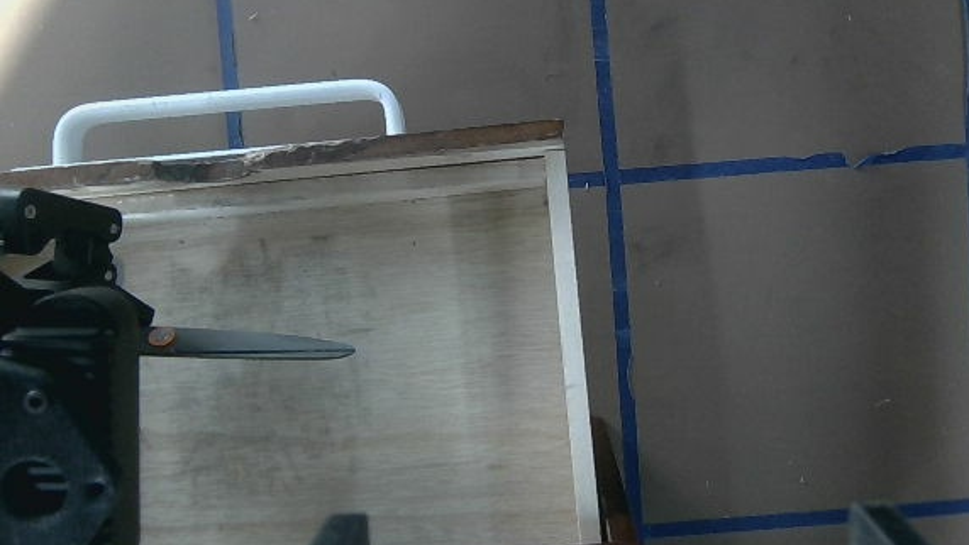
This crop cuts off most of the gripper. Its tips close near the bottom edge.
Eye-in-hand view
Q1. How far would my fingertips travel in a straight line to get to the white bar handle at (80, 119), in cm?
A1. 33.0 centimeters

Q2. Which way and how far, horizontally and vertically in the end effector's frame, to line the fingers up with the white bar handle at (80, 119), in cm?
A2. 23.2 centimeters to the left; 9.2 centimeters up

